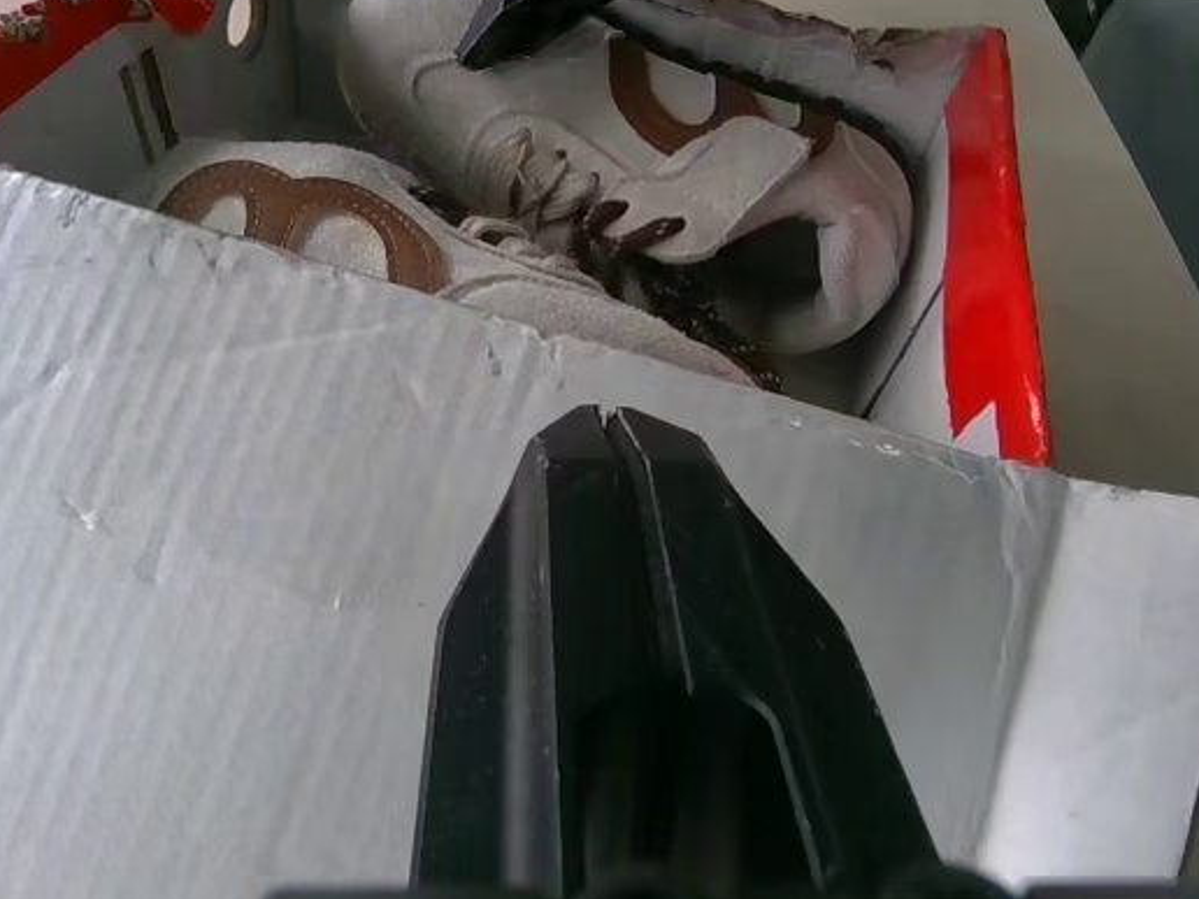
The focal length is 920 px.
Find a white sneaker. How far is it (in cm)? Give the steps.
Pixel: (572, 126)
Opposite edges: (349, 21), (898, 279)
Size in pixels = √((898 − 349)² + (279 − 21)²) = 607 px
Actual size ≈ 13.9 cm
Depth = focal length × actual size / size in pixels = 920 × 13.9 / 607 = 21.1 cm
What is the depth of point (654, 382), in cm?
11.6
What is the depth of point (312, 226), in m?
0.17
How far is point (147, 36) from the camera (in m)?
0.19
